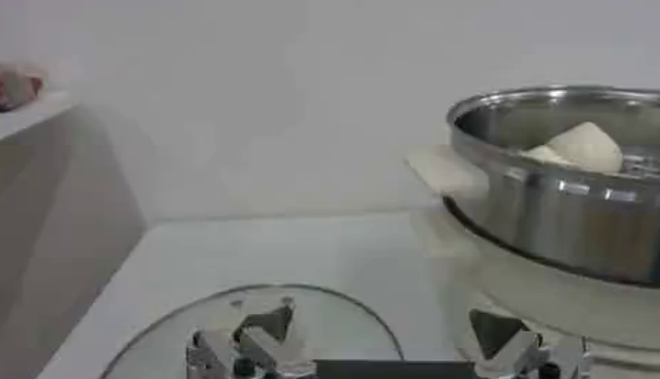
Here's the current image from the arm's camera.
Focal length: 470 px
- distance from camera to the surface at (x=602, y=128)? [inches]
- about 18.7 inches
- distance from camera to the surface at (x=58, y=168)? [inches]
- about 28.8 inches
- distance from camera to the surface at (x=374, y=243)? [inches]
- about 25.6 inches
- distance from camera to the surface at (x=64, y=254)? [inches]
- about 31.4 inches
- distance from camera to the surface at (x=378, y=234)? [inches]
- about 26.4 inches
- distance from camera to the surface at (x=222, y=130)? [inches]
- about 27.4 inches
